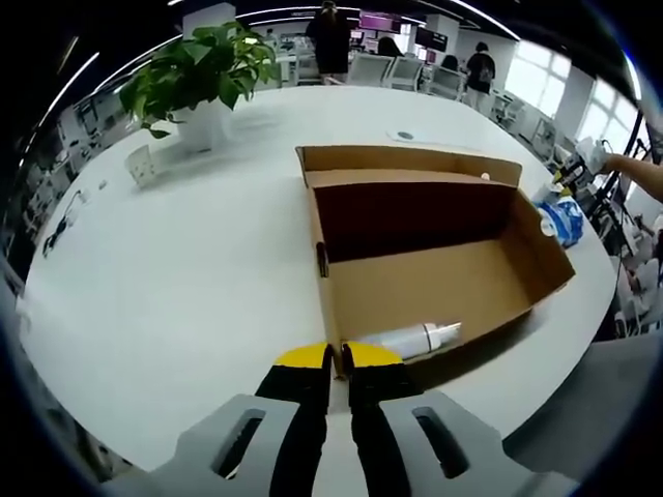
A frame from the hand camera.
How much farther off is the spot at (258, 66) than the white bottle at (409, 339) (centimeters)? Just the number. 16.7
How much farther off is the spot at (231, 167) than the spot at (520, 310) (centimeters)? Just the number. 15.1
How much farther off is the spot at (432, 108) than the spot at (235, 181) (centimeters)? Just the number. 35.6
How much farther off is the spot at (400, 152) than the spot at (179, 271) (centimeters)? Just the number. 10.7
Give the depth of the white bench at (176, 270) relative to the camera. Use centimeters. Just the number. 22.6
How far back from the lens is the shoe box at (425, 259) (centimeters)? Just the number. 25.3
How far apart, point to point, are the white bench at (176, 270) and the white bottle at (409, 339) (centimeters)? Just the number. 28.3
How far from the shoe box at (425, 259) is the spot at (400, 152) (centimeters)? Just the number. 19.0
